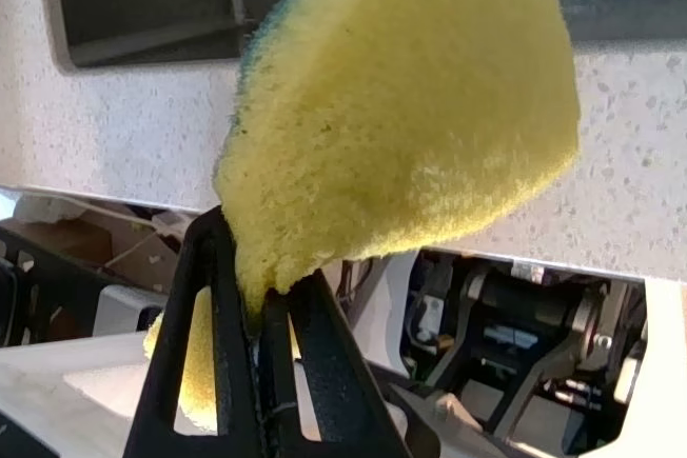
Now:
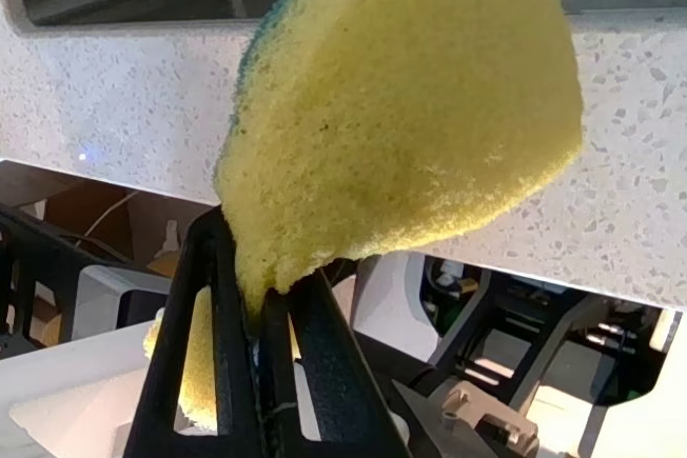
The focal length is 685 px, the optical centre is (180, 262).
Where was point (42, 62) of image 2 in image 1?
[84, 97]
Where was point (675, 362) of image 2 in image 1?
[637, 411]
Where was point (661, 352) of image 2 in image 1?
[624, 403]
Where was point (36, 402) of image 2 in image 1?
[84, 373]
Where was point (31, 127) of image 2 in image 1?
[66, 157]
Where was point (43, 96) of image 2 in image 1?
[82, 127]
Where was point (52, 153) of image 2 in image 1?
[84, 179]
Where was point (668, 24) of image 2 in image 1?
[610, 49]
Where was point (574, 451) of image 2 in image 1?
out of view
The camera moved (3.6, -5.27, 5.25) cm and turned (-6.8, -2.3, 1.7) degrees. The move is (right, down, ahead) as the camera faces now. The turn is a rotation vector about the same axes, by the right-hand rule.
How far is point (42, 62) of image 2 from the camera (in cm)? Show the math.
Match in image 1: (84, 97)
Lens distortion: small
Without the rotation = (84, 97) rotated by (6.8, 2.3, -1.7) degrees = (103, 12)
Shift in x = 103 − 42 = 61 px
Pixels from centre = 103 − 180 = -77 px
Depth = (focal length × move right − pixels from centre × move ahead) ÷ shift = (685 × 3.6 − (-77) × 5.25) ÷ 61 = (2466 − (-404.25)) ÷ 61 = 2870.25 ÷ 61 = 47.1 cm
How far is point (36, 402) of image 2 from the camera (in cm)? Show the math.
Match in image 1: (84, 373)
Lens distortion: small
Without the rotation = (84, 373) rotated by (6.8, 2.3, -1.7) degrees = (115, 293)
Shift in y = 293 − 402 = -109 px
Pixels from centre = 293 − 262 = 31 px
Depth = (focal length × move down − pixels from centre × move ahead) ÷ shift = (685 × (-5.27) − 31 × 5.25) ÷ (-109) = (-3609.95 − 162.75) ÷ (-109) = -3772.7 ÷ (-109) = 34.6 cm
